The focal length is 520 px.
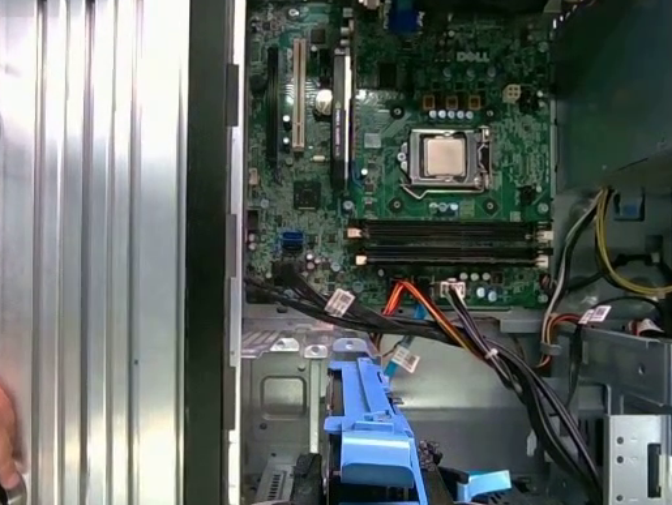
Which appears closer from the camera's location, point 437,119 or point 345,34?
point 345,34

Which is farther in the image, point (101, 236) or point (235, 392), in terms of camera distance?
point (101, 236)

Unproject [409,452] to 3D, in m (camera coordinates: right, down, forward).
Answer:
(0.017, 0.046, 0.117)

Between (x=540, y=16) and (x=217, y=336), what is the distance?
0.358 metres

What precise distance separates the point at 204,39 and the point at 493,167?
0.251 m

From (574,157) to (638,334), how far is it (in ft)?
0.459

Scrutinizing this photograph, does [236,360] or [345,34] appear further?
[345,34]

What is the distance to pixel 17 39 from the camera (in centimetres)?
43.2

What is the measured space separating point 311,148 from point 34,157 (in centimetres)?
23.1

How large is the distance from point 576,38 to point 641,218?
0.155m

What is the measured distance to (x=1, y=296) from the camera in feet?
1.381

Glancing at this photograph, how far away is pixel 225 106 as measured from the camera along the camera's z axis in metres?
0.258

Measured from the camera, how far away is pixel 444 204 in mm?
411

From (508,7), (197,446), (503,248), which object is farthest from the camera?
(503,248)

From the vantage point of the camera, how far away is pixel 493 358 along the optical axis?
1.151ft

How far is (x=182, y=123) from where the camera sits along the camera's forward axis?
43.1 centimetres

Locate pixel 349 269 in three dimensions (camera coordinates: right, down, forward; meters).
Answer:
(0.010, 0.014, 0.407)

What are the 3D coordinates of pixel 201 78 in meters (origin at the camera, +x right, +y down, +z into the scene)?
(-0.066, -0.085, 0.257)

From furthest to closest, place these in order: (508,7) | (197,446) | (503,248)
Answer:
(503,248) > (508,7) > (197,446)

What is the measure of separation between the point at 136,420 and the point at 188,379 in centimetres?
20.8

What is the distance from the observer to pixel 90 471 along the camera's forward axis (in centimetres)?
41.5

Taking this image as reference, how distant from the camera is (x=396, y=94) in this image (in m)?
0.418

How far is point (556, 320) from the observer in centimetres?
38.8
